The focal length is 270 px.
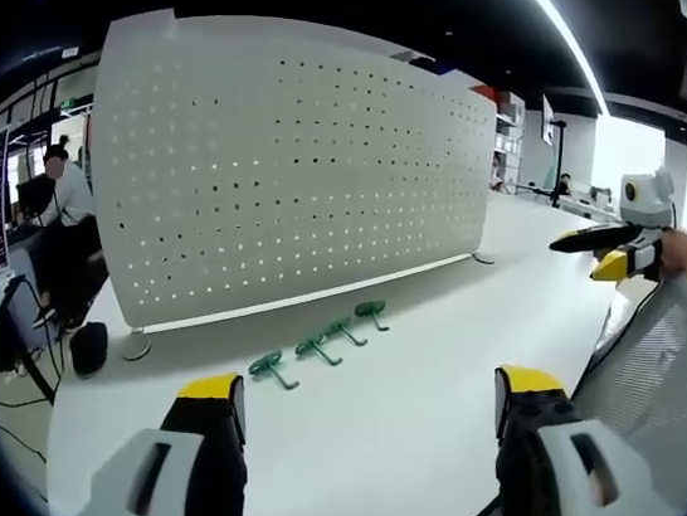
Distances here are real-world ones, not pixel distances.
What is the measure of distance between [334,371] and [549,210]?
1754 mm

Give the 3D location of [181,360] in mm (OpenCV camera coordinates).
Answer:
(-197, 123, 261)

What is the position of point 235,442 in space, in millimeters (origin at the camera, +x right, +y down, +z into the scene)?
(-38, 62, 69)

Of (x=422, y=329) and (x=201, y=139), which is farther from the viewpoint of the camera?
(x=422, y=329)

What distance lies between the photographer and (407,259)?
1.572 feet

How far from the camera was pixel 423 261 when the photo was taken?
0.502 m

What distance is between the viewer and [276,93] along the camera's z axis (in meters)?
0.270

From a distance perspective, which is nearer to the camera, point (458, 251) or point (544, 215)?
point (458, 251)

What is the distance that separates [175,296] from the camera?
0.301 m

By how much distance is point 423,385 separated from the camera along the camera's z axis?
24.8 cm

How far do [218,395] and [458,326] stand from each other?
334 mm

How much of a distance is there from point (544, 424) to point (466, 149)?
513mm

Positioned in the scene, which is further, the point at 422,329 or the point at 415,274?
the point at 415,274

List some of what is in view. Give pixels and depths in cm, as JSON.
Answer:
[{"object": "white worktop", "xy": [402, 436], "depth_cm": 19.3}, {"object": "white perforated metal mounting plate", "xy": [287, 171], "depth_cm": 31.7}]

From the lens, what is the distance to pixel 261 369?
0.849 ft

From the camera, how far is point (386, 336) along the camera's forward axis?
1.074ft

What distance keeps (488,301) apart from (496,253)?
26.8cm

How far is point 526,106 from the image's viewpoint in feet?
12.269
